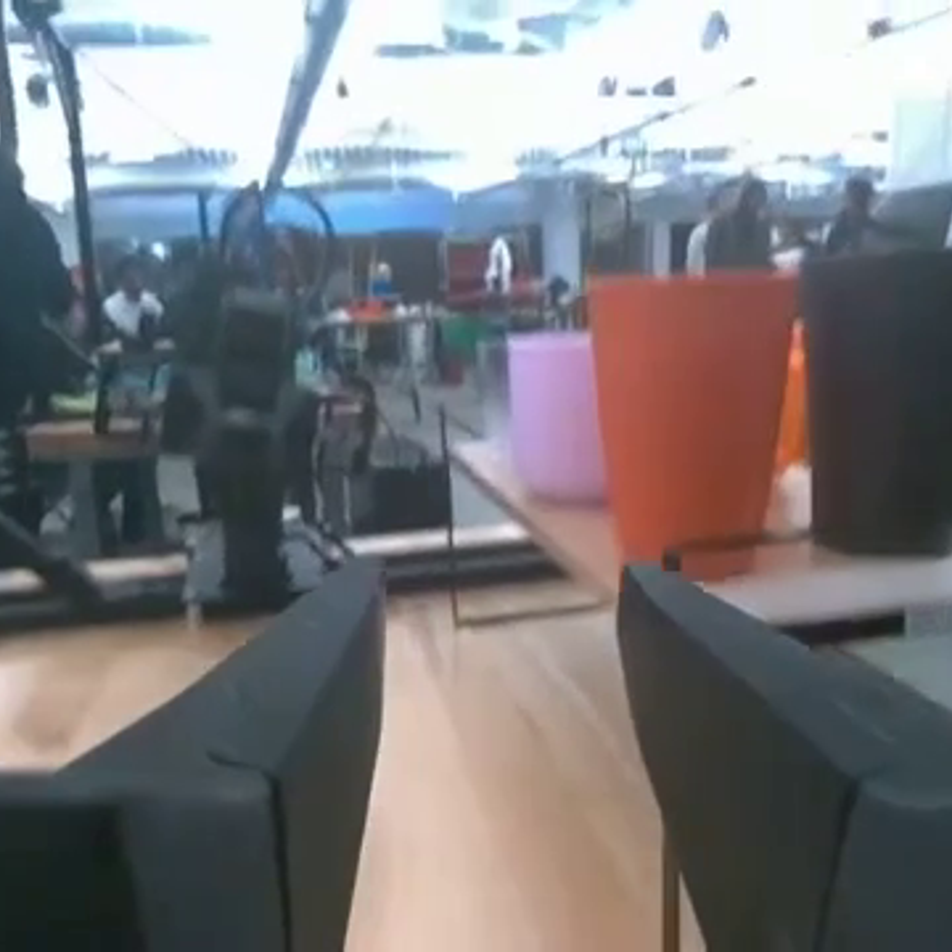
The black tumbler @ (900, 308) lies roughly 0.294 meters from the fingertips.
